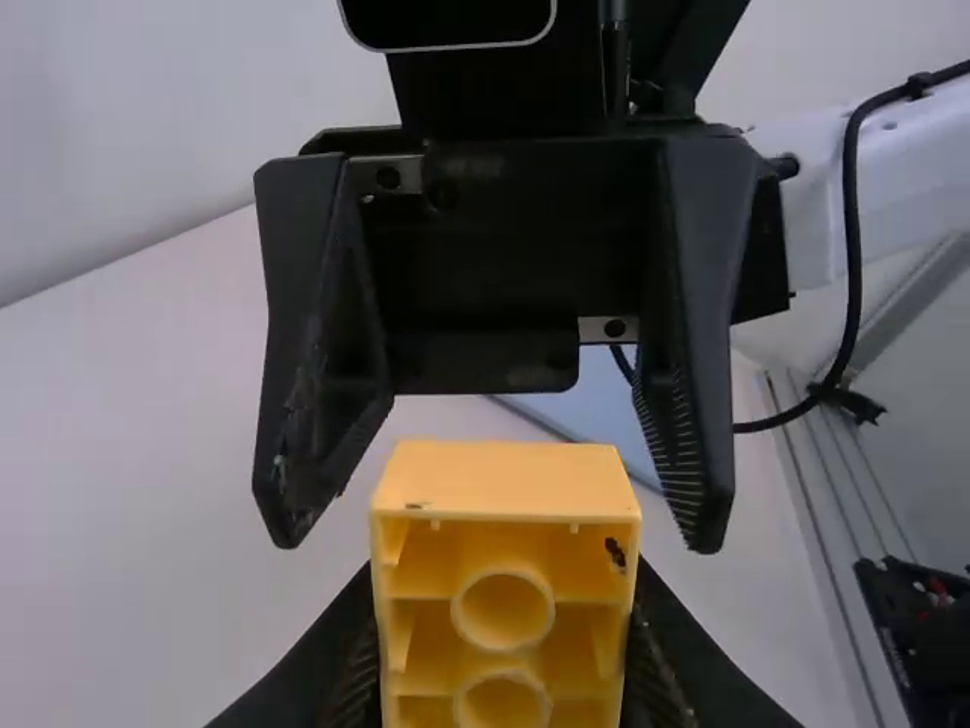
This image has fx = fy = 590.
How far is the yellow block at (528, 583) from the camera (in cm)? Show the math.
Physical size ≈ 3.2 cm
Opposite edges: (373, 583), (635, 583)
Size in the image = 635 - 373 = 262 px
Distance = focal length · physical size / size in the image = 590 · 3.2 / 262 = 7.2 cm
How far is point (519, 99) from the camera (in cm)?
13.2
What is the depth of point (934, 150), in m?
0.21
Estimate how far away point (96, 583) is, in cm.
28.3
